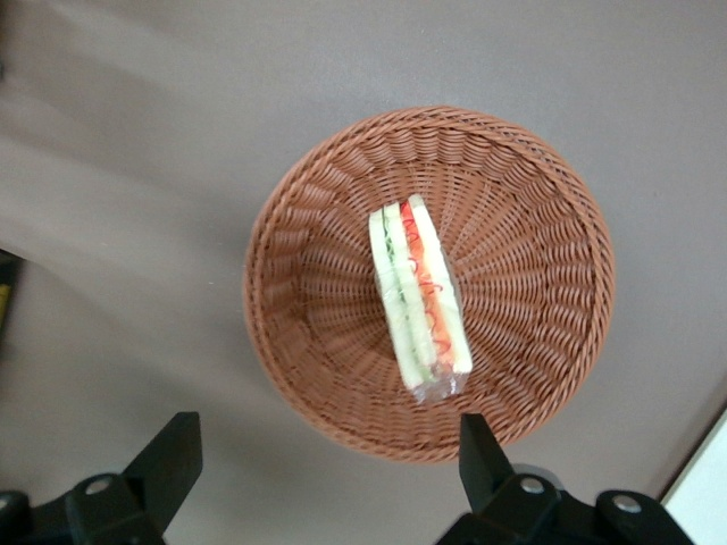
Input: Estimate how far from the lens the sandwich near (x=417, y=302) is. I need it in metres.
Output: 0.304m
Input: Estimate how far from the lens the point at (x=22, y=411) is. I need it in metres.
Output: 0.445m
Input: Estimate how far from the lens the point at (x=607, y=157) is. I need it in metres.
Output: 0.374m
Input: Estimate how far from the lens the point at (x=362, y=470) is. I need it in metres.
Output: 0.447m
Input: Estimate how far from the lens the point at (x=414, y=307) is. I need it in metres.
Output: 0.303m
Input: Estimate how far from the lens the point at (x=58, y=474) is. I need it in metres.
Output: 0.459m
